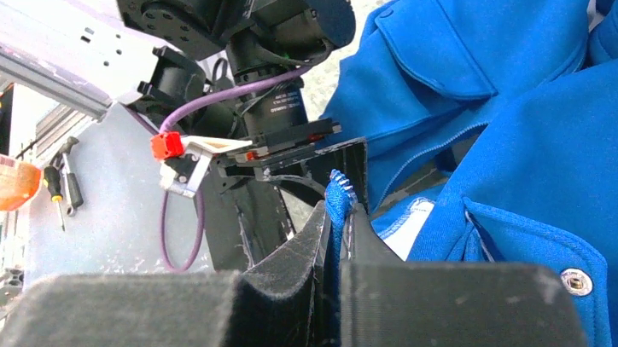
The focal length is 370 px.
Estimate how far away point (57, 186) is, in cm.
67.4
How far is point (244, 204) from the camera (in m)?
0.480
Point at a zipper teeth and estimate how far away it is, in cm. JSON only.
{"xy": [448, 141], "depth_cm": 33.7}
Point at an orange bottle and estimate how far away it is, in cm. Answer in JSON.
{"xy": [15, 176], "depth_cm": 68.3}
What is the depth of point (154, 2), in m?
0.251
